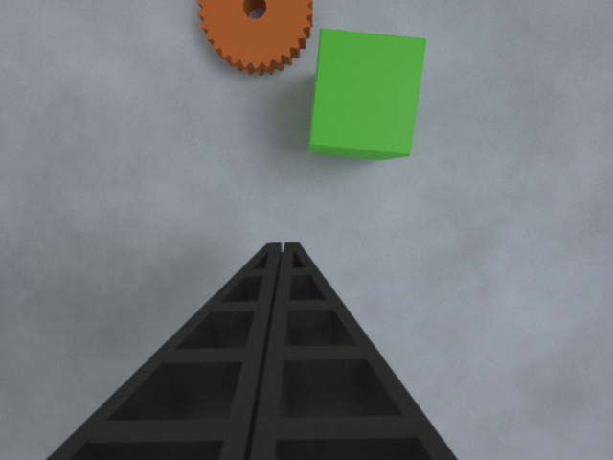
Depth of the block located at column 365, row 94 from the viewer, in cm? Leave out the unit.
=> 11.5
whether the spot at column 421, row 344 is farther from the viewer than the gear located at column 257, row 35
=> yes
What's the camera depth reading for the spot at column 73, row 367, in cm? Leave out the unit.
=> 19.1
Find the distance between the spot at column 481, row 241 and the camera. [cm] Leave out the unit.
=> 17.6
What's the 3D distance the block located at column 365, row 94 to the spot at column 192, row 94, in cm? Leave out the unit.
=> 9.2
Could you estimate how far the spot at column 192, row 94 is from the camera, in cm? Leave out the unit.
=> 16.7
